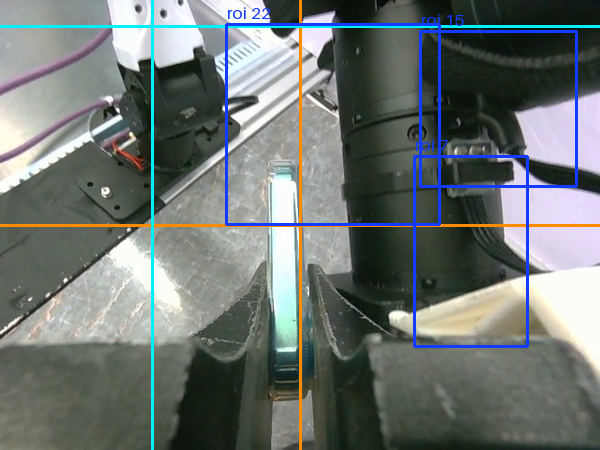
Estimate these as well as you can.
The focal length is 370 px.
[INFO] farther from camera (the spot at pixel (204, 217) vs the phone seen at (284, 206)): The spot at pixel (204, 217)
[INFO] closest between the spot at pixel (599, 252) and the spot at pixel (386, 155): The spot at pixel (386, 155)
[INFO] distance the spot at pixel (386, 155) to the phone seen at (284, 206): 1.6 inches
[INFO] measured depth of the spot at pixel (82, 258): 14.2 inches
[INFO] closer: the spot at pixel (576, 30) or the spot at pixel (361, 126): The spot at pixel (576, 30)
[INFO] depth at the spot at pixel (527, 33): 3.5 inches
